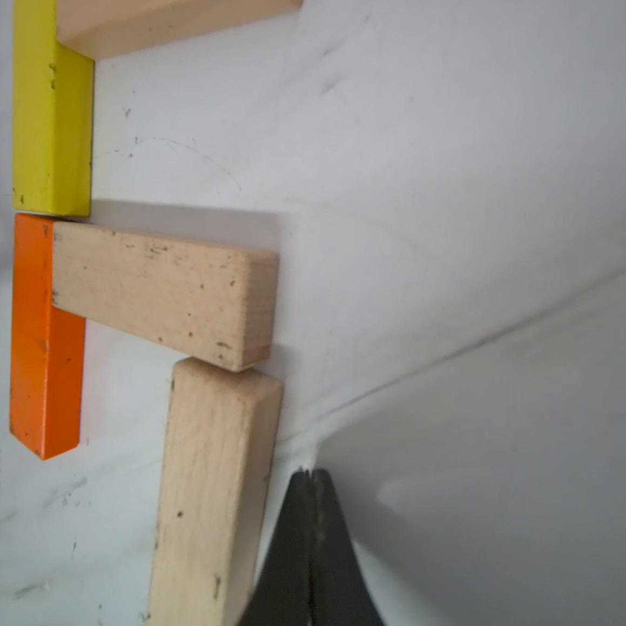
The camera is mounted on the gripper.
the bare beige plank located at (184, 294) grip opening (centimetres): 2.8
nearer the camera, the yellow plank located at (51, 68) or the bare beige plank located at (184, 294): bare beige plank
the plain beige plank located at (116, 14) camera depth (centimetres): 10.4
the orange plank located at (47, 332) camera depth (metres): 0.132
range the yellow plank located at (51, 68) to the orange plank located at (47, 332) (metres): 0.084
